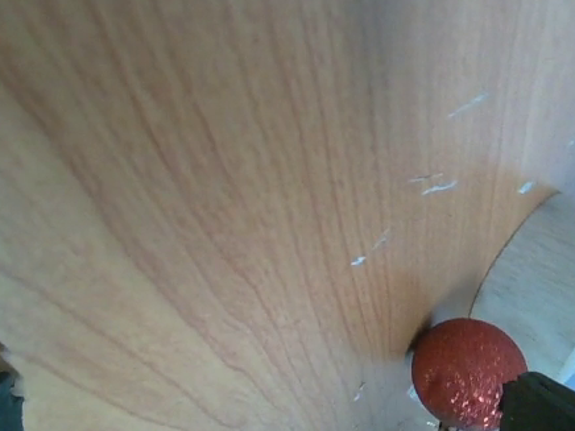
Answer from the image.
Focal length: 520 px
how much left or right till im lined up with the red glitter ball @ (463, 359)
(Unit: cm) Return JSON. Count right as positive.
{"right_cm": 8.6}
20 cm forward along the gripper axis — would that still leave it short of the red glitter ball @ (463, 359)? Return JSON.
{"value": false}
